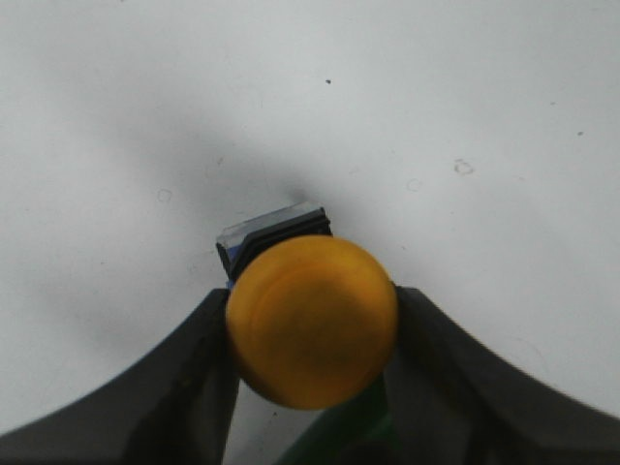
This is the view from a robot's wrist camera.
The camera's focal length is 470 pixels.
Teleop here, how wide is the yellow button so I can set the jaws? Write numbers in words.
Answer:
thirty-eight millimetres
